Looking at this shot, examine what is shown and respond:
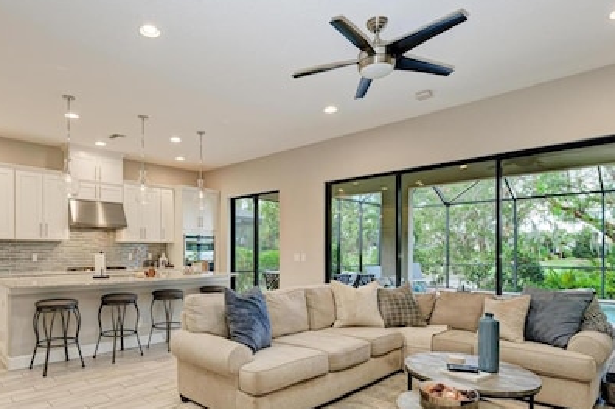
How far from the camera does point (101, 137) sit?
5762mm

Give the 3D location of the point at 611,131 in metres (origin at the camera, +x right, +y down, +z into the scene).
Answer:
(2.79, -0.64, 4.22)

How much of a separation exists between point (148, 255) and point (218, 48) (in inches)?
200

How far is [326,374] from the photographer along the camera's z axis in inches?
122

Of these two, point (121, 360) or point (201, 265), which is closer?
point (121, 360)

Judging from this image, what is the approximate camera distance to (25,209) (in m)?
5.44

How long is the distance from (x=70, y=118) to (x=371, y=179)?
4230mm

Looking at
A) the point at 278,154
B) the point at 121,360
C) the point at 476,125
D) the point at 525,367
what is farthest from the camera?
the point at 278,154

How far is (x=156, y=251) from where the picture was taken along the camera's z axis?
7.42 m

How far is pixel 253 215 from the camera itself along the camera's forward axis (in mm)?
7694

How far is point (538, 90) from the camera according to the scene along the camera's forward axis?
183 inches

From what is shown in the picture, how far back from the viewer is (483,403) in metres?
2.45

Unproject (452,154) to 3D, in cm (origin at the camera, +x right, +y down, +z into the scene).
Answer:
(171, -56, 517)

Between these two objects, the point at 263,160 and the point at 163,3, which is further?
the point at 263,160

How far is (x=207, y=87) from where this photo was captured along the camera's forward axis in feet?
13.8

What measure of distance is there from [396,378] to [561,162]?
3056 mm

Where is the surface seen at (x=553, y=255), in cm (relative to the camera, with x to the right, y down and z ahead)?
(291, 66, 517)

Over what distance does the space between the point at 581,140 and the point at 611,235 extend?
134cm

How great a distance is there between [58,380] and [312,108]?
4.10 metres

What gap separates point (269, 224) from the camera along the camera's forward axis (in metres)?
7.51

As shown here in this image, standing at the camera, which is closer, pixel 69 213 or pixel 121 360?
pixel 121 360

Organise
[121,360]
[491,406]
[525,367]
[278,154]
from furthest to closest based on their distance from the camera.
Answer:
[278,154] → [121,360] → [525,367] → [491,406]

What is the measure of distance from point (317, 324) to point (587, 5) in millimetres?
3301
